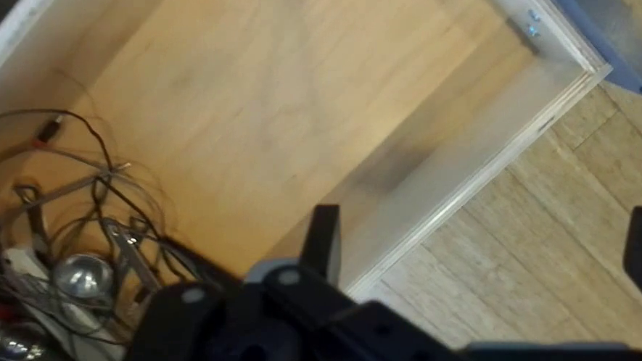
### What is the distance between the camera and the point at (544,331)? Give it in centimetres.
125.4 cm or so.

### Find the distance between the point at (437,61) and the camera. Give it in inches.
About 15.3 in from the camera.

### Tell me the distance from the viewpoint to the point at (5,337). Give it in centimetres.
It's 38.7 cm away.

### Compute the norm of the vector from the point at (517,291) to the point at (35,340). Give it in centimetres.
I'd say 106.9 cm.

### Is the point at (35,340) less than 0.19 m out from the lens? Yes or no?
No

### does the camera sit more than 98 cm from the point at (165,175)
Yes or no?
No

